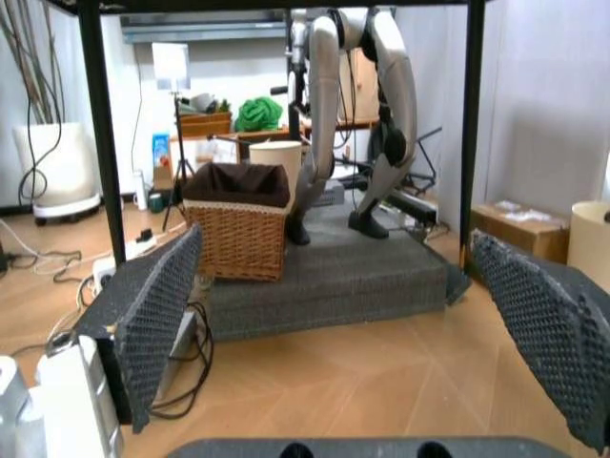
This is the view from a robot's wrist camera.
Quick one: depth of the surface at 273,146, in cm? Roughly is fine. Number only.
137
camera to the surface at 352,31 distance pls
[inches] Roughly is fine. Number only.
42
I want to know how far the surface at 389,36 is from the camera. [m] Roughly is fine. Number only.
1.06
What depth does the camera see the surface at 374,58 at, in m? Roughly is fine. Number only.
1.14
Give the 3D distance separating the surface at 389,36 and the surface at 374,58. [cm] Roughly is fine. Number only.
9
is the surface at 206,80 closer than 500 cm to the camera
Yes
